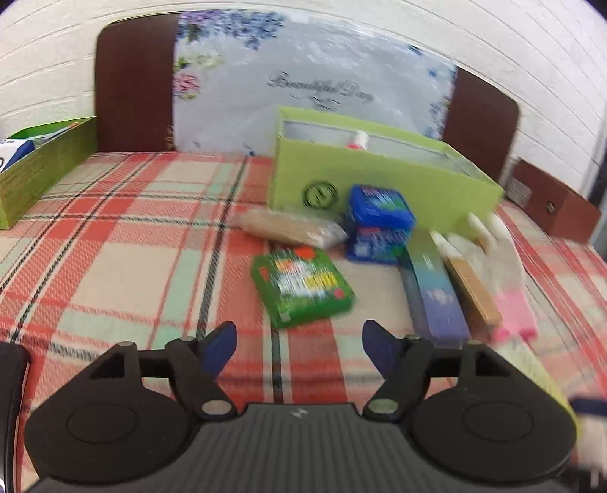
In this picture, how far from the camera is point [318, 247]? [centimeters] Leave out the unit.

23.6

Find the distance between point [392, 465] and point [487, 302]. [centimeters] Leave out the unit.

20.4

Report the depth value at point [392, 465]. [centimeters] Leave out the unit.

4.1

